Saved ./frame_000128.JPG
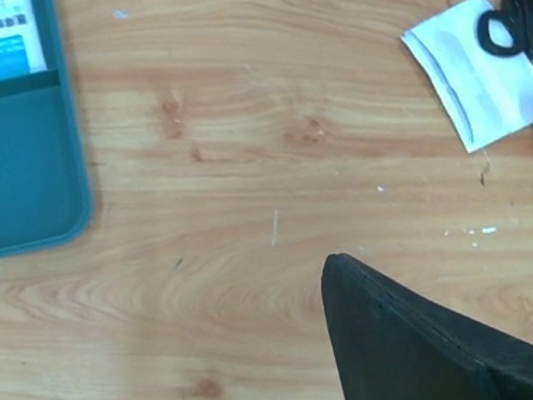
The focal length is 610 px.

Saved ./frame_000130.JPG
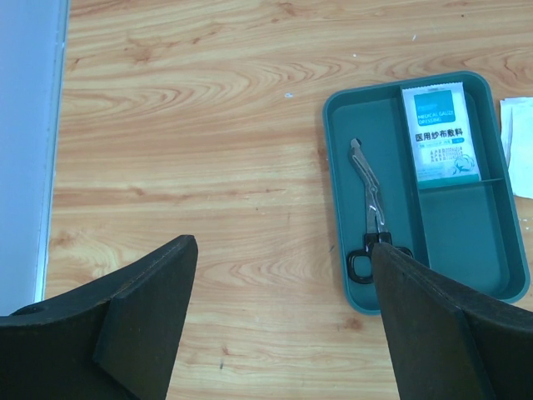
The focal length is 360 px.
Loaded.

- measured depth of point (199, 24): 43.4 cm
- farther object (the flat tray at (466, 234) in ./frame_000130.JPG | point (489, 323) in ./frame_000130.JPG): The flat tray at (466, 234) in ./frame_000130.JPG
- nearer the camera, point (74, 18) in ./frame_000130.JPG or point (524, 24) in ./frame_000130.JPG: Point (524, 24) in ./frame_000130.JPG
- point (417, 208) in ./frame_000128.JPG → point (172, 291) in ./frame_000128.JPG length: 16.1 cm
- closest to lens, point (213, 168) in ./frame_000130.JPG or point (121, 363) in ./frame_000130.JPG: Point (121, 363) in ./frame_000130.JPG
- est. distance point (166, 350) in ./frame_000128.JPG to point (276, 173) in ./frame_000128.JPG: 12.8 cm
